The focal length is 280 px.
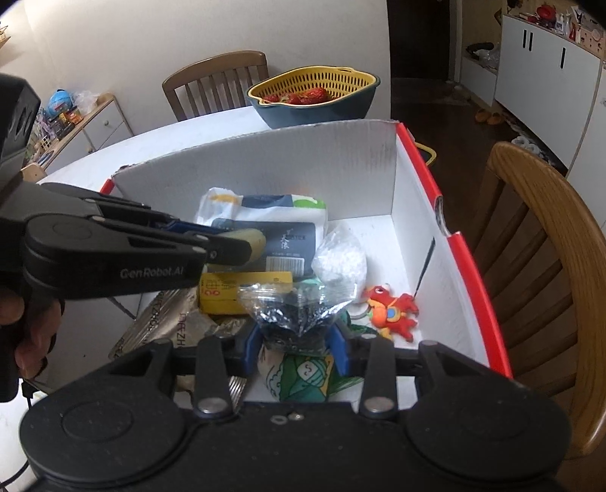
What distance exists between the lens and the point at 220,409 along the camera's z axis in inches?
2.09

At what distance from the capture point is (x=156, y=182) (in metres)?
0.24

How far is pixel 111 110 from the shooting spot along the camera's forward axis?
3.303 feet

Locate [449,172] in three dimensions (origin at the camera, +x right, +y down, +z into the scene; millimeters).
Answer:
(892, -503, 1424)

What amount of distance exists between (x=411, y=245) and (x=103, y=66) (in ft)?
4.93

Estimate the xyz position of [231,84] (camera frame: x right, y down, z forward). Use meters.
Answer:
(-0.279, -0.748, 1.023)

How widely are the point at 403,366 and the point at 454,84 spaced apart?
3.04m

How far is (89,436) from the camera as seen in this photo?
3.7 cm

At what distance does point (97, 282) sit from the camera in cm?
8.2

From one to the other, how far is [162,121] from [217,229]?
1332mm

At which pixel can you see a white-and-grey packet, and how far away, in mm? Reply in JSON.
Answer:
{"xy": [265, 215], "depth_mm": 231}

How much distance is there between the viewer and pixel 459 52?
1.85 m

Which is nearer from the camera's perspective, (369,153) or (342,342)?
(342,342)

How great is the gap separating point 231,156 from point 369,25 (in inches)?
44.12

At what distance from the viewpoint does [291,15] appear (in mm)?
817

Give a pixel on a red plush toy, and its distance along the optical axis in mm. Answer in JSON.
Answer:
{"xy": [394, 310], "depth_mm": 208}

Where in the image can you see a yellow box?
[234,291]

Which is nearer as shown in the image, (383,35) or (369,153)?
(369,153)

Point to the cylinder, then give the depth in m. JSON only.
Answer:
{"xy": [252, 238], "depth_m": 0.196}

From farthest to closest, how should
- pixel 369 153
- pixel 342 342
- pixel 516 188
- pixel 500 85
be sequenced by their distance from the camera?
pixel 500 85, pixel 516 188, pixel 369 153, pixel 342 342

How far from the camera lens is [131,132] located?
119.1 centimetres
